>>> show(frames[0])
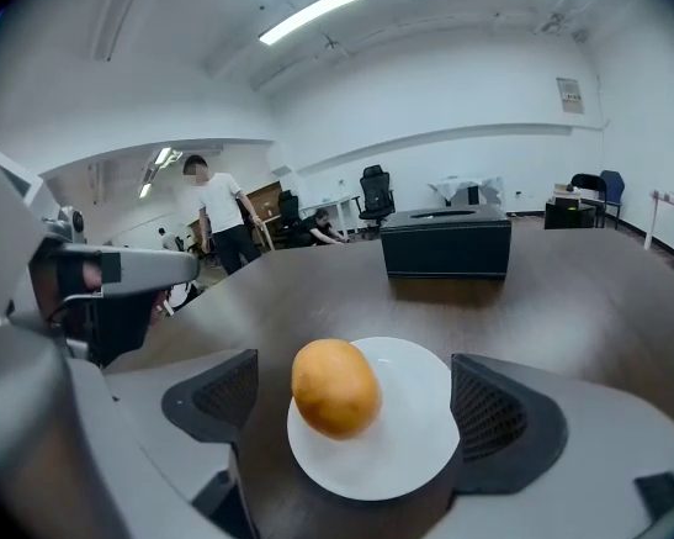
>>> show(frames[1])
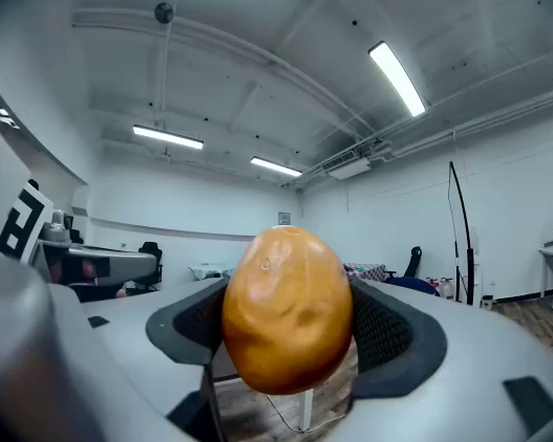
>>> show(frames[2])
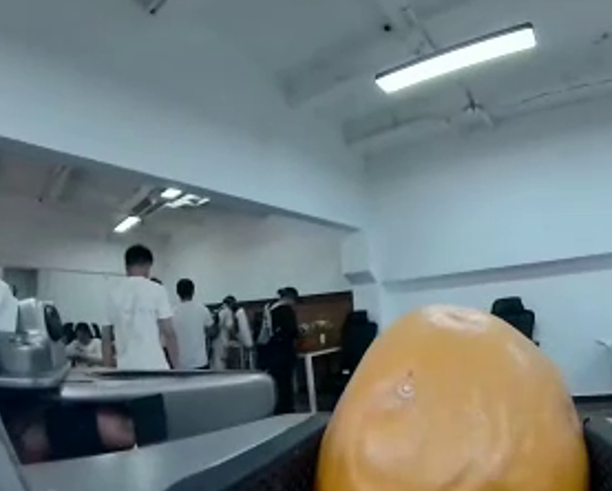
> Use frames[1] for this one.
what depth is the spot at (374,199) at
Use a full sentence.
The spot at (374,199) sits 11.4 ft from the camera.
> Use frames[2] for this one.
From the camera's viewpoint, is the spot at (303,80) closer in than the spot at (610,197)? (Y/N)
N.
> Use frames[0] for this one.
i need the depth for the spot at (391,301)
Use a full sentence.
The z-distance from the camera to the spot at (391,301) is 1.0 ft.
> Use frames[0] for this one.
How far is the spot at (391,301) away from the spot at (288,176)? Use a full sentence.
Going straight from the spot at (391,301) to the spot at (288,176) covers 14.0 ft.
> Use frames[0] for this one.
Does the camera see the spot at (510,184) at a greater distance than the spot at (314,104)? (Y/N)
N.
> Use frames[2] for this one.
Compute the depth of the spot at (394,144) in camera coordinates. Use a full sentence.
The depth of the spot at (394,144) is 14.4 ft.
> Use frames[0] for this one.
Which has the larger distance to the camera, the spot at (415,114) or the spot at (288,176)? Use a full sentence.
When the spot at (415,114) and the spot at (288,176) are compared by camera distance, the farther is the spot at (288,176).
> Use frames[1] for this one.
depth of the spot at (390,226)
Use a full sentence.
The spot at (390,226) has a depth from the camera of 10.1 ft.
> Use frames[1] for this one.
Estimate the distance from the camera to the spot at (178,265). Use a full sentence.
The distance between the lens and the spot at (178,265) is 12.1 ft.
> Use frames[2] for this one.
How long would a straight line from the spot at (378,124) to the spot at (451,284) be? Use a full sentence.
distance from the spot at (378,124) to the spot at (451,284) is roughly 7.2 ft
